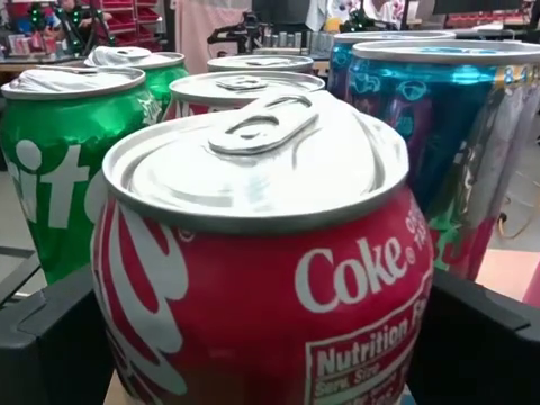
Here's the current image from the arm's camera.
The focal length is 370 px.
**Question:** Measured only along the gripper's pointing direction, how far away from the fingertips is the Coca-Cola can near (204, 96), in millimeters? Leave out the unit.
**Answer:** 18

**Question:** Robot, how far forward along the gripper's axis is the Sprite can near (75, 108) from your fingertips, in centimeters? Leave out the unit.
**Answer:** 3.1

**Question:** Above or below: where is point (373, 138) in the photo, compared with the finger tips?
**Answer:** above

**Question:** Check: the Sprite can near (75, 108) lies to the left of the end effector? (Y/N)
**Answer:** Y

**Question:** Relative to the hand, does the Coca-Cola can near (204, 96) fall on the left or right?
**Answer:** left

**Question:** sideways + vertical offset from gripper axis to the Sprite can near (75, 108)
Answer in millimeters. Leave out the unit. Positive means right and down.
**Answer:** -61, -41

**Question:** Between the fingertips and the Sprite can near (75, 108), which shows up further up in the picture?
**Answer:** the Sprite can near (75, 108)

